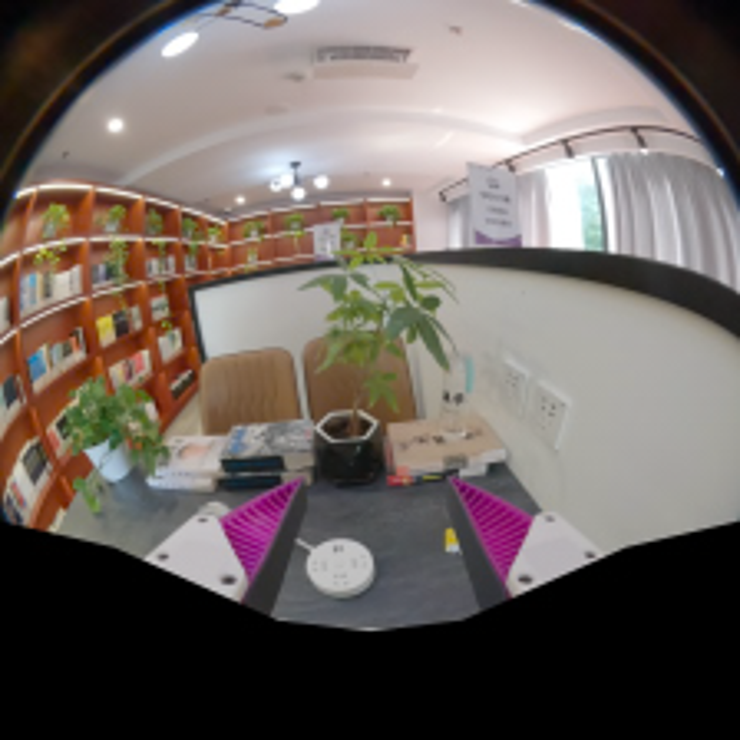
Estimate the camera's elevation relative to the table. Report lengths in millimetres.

423 millimetres.

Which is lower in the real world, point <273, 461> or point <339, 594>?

Point <339, 594>.

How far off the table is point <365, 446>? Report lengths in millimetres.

99 millimetres.

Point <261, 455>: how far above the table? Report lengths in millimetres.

86 millimetres.

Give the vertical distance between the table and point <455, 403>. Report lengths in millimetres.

141 millimetres.

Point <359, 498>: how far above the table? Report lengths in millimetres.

0 millimetres.

